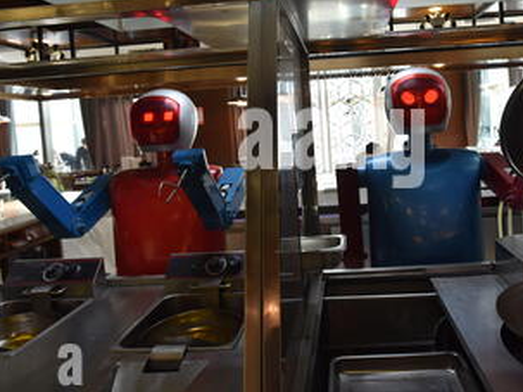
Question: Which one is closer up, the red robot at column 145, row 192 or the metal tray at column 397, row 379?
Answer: metal tray

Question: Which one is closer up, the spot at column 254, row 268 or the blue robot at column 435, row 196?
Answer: spot at column 254, row 268

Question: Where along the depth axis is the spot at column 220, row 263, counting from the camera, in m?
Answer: 1.632

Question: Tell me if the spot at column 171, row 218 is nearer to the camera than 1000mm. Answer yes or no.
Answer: no

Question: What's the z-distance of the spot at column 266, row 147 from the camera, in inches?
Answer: 35.4

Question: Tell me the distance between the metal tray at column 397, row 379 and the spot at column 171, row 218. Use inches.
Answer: 44.3

